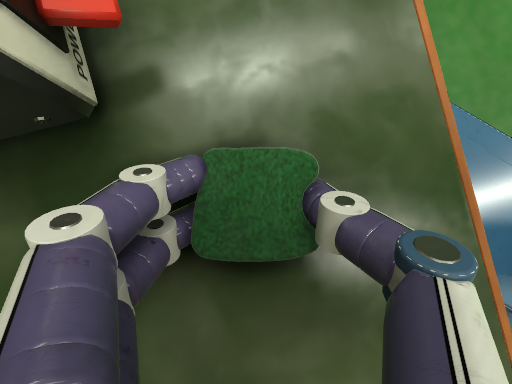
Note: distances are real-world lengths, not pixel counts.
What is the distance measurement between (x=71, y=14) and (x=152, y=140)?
0.06m

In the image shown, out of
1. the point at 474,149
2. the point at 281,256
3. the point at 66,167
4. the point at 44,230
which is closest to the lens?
the point at 44,230

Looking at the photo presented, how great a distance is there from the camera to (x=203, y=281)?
0.14 meters

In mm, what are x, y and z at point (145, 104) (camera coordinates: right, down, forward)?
(-56, -44, 141)

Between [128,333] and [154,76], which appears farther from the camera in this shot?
[154,76]

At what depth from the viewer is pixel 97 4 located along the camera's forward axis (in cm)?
10.1

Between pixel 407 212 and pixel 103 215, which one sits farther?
pixel 407 212

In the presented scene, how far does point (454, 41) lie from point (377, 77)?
1142 millimetres

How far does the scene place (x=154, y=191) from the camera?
3.83 inches

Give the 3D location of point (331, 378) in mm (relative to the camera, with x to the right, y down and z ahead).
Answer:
(39, 96, 144)

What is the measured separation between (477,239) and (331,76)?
11.6cm

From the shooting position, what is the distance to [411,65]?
0.15 meters

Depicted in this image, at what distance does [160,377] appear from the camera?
141 mm

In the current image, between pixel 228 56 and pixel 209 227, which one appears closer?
pixel 209 227

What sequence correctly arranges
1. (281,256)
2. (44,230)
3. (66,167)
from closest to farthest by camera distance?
(44,230), (281,256), (66,167)

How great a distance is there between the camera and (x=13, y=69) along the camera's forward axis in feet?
0.28

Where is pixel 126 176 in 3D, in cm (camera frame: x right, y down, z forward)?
(-4.5, -0.5, 9.8)

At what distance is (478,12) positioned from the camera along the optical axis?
98.1 centimetres

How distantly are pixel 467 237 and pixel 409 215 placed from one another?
0.03 metres

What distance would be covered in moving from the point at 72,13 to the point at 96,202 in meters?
0.07

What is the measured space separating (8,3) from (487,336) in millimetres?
149

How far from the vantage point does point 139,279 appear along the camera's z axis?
0.302 feet

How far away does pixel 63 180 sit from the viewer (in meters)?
0.14
